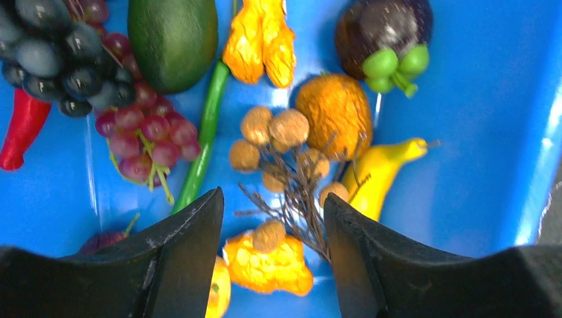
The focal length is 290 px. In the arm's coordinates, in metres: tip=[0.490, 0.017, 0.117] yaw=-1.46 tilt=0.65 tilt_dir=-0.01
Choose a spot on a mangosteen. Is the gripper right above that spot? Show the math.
Mangosteen: pixel (381, 33)
Spot straight below the gripper: (266, 168)
Gap right in the image ≈ 0.068 m
Gap up in the image ≈ 0.088 m
Image right, in the arm's axes = (cos(yaw), sin(yaw)) = (cos(-1.46), sin(-1.46)) = (0.111, -0.994)
Image up, in the arm's axes = (-sin(yaw), cos(yaw)) = (0.994, 0.111)
Move = gap right × image right + gap up × image up = 0.068 × (0.111, -0.994) + 0.088 × (0.994, 0.111) = (0.095, -0.058) m
New position = tip + move = (0.490, 0.017) + (0.095, -0.058) = (0.585, -0.041) m
Length of the move = √(0.095² + (-0.058)²) = 0.111 m
Lined up (within 0.02 m)? 0.111 ≥ 0.02, so no
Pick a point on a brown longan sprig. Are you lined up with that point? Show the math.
Brown longan sprig: pixel (291, 165)
Spot straight below the gripper: (266, 168)
Gap right in the image ≈ 0.019 m
Gap up in the image ≈ 0.001 m
Image right, in the arm's axes = (cos(yaw), sin(yaw)) = (cos(-1.46), sin(-1.46)) = (0.111, -0.994)
Image up, in the arm's axes = (-sin(yaw), cos(yaw)) = (0.994, 0.111)
Move = gap right × image right + gap up × image up = 0.019 × (0.111, -0.994) + 0.001 × (0.994, 0.111) = (0.003, -0.019) m
New position = tip + move = (0.490, 0.017) + (0.003, -0.019) = (0.493, -0.002) m
Length of the move = √(0.003² + (-0.019)²) = 0.019 m
Lined up (within 0.02 m)? 0.019 < 0.02, so yes
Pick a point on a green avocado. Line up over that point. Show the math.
Green avocado: pixel (172, 40)
Spot straight below the gripper: (266, 168)
Gap right in the image ≈ -0.055 m
Gap up in the image ≈ 0.084 m
Image right, in the arm's axes = (cos(yaw), sin(yaw)) = (cos(-1.46), sin(-1.46)) = (0.111, -0.994)
Image up, in the arm's axes = (-sin(yaw), cos(yaw)) = (0.994, 0.111)
Move = gap right × image right + gap up × image up = -0.055 × (0.111, -0.994) + 0.084 × (0.994, 0.111) = (0.077, 0.064) m
New position = tip + move = (0.490, 0.017) + (0.077, 0.064) = (0.567, 0.081) m
Length of the move = √(0.077² + 0.064²) = 0.100 m
Already lined up (within 0.02 m)? 0.100 ≥ 0.02, so no
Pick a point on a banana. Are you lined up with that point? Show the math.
Banana: pixel (378, 169)
Spot straight below the gripper: (266, 168)
Gap right in the image ≈ 0.082 m
Gap up in the image ≈ -0.001 m
Image right, in the arm's axes = (cos(yaw), sin(yaw)) = (cos(-1.46), sin(-1.46)) = (0.111, -0.994)
Image up, in the arm's axes = (-sin(yaw), cos(yaw)) = (0.994, 0.111)
Move = gap right × image right + gap up × image up = 0.082 × (0.111, -0.994) + (-0.001) × (0.994, 0.111) = (0.008, -0.082) m
New position = tip + move = (0.490, 0.017) + (0.008, -0.082) = (0.498, -0.065) m
Length of the move = √(0.008² + (-0.082)²) = 0.082 m
Lined up (within 0.02 m)? 0.082 ≥ 0.02, so no
